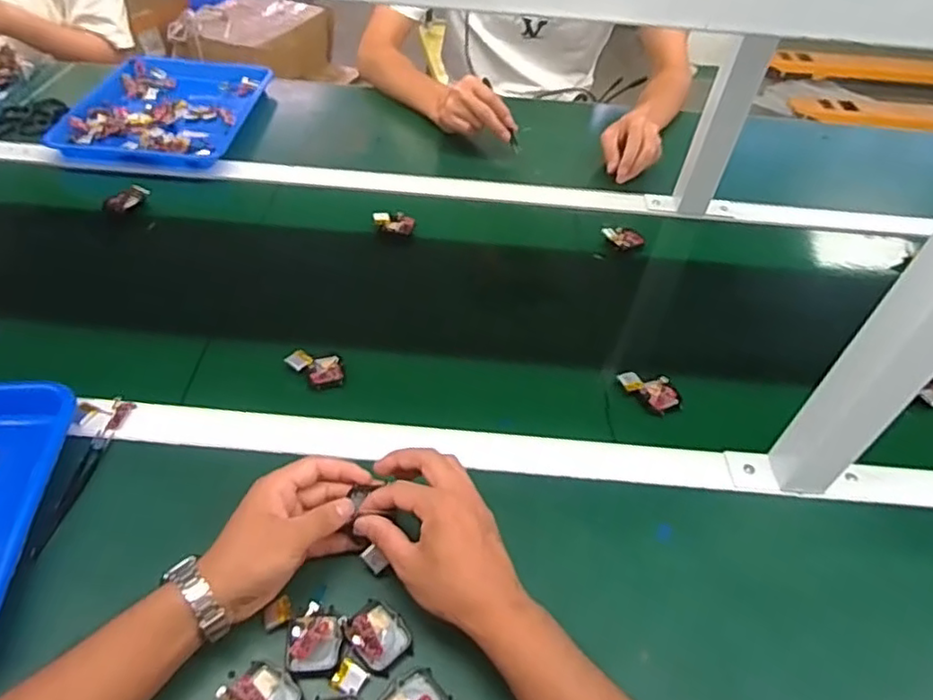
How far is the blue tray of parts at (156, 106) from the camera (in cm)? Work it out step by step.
Opposite edges: (43, 143), (271, 72)
Real size across the view ~ 36.9 cm
Apparent size = sqrt((271 - 43)**2 + (143 - 72)**2) = 239 px
Focal length ~ 630 px
Depth = focal length * real size / apparent size = 630 * 36.9 / 239 = 97.3 cm
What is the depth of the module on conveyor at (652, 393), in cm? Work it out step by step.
Opposite edges: (627, 371), (677, 409)
Real size across the view ~ 6.4 cm
Apparent size = sqrt((677 - 627)**2 + (409 - 371)**2) = 63 px
Depth = focal length * real size / apparent size = 630 * 6.4 / 63 = 64.0 cm
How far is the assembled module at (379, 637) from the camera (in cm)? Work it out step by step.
Opposite edges: (355, 613), (399, 660)
Real size across the view ~ 4.6 cm
Apparent size = sqrt((399 - 355)**2 + (660 - 613)**2) = 64 px
Depth = focal length * real size / apparent size = 630 * 4.6 / 64 = 45.3 cm
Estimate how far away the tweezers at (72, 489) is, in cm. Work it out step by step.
Opposite edges: (96, 437), (26, 556)
Real size across the view ~ 11.6 cm
Apparent size = sqrt((96 - 26)**2 + (556 - 437)**2) = 138 px
Depth = focal length * real size / apparent size = 630 * 11.6 / 138 = 53.0 cm
